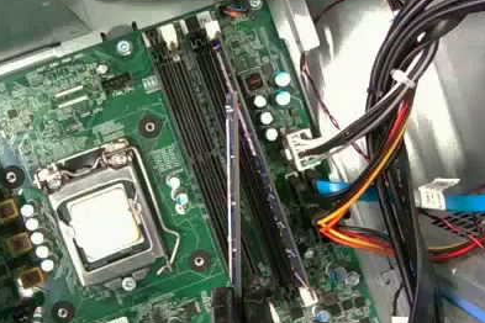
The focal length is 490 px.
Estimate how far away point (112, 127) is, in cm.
25.2
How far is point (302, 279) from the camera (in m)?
0.25
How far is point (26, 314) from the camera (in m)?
0.25
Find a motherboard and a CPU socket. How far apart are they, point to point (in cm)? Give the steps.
Motherboard: pixel (40, 226), depth ~ 25.0 cm
CPU socket: pixel (103, 201), depth ~ 25.1 cm
Gap across the image ~ 3.5 cm
Depth gap = 25.1 - 25.0 = 0.1 cm
Distance = sqrt(gap across the image**2 + depth gap**2) = sqrt(3.5**2 + 0.1**2) = 3.5 cm
